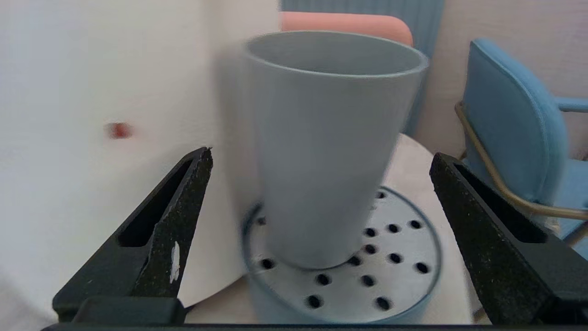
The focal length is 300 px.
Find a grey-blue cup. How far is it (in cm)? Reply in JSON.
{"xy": [333, 81], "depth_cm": 10.5}
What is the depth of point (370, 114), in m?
0.117
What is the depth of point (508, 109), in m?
0.562
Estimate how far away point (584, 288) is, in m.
0.066
